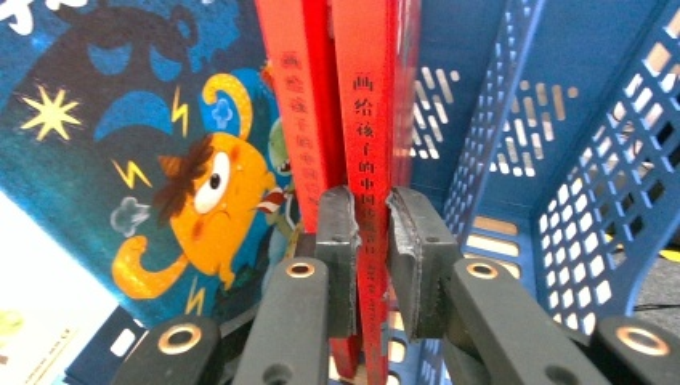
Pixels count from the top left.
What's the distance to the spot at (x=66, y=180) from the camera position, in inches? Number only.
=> 4.7
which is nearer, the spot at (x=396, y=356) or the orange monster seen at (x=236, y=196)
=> orange monster seen at (x=236, y=196)
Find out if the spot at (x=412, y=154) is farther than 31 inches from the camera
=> No.
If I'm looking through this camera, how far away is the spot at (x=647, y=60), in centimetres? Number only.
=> 20.3
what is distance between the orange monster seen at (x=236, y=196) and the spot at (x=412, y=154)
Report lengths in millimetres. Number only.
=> 175
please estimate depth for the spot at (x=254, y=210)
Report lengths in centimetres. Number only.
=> 22.6
